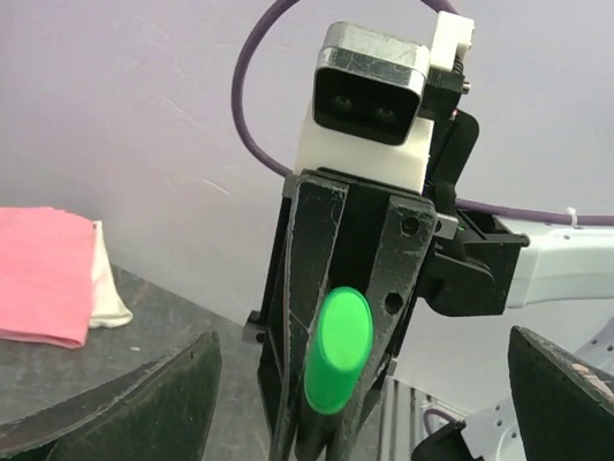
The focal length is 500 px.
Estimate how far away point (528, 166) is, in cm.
68.2
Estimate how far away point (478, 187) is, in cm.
69.7
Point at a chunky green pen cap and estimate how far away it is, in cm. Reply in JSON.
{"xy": [339, 352], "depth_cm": 14.2}
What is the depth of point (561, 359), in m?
0.113
